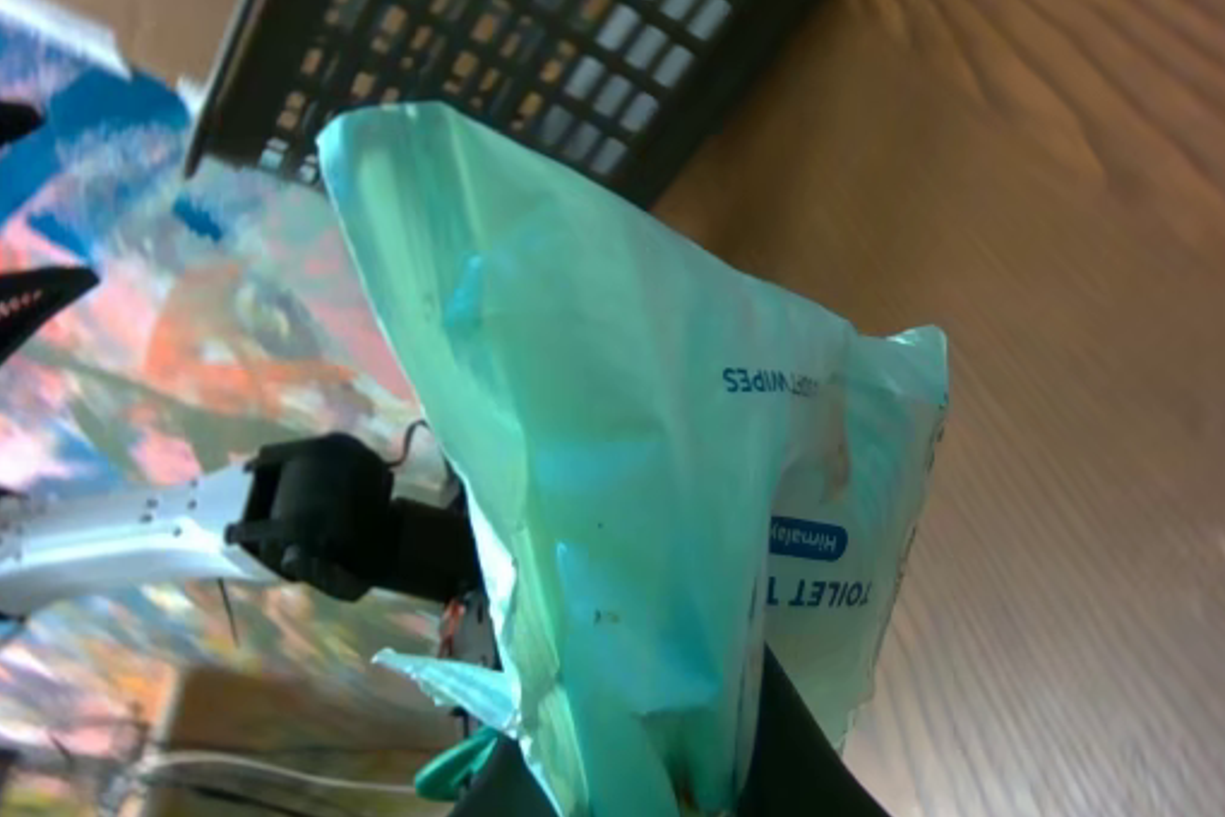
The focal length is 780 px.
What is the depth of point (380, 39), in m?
0.43
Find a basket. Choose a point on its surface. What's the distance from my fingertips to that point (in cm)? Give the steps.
Where the fingertips would meet: at (637, 696), depth ≈ 9.5 cm
Basket: at (601, 66), depth ≈ 46.6 cm
Ahead = object depth - fingertip depth = 46.6 - 9.5 = 37.1 cm
Right of the fingertips ≈ -2.2 cm
Down from the fingertips ≈ -24.1 cm
Straight-line distance = sqrt(ahead^2 + right^2 + down^2) = sqrt(37.1^2 + (-2.2)^2 + (-24.1)^2) = 44.3 cm
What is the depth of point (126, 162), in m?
0.81
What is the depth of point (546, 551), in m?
0.07
